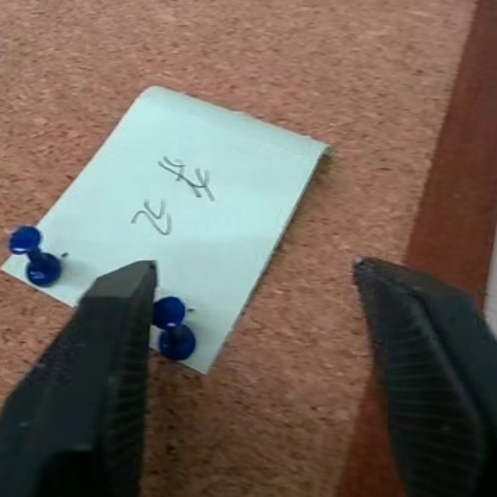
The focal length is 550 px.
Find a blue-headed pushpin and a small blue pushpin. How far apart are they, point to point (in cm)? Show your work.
Blue-headed pushpin: at (175, 340), depth ~ 10.4 cm
Small blue pushpin: at (45, 269), depth ~ 11.3 cm
Gap across the image ~ 3.0 cm
Depth gap = 11.3 - 10.4 = 0.9 cm
Straight-line distance = sqrt(gap across the image**2 + depth gap**2) = sqrt(3.0**2 + 0.9**2) = 3.1 cm
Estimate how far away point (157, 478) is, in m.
0.092
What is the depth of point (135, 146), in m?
0.141
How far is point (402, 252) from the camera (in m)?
0.123
